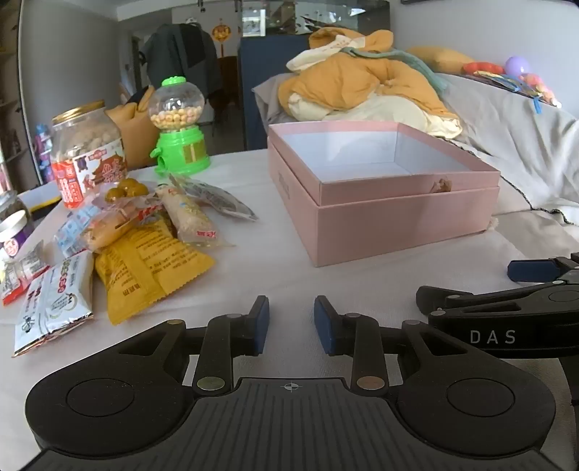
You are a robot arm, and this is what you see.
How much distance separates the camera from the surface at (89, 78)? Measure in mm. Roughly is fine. 2500 millimeters.
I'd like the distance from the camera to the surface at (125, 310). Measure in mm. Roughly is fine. 146 millimeters.
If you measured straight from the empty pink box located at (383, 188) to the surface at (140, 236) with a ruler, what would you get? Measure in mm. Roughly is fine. 185 millimeters.
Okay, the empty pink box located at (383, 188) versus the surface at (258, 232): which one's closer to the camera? The empty pink box located at (383, 188).
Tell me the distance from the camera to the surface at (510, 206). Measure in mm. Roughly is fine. 490 millimeters.
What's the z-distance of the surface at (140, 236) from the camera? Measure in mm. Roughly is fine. 190 millimeters.
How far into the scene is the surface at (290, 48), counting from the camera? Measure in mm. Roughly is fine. 1286 millimeters.
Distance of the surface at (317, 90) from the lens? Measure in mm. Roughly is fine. 930 millimeters.
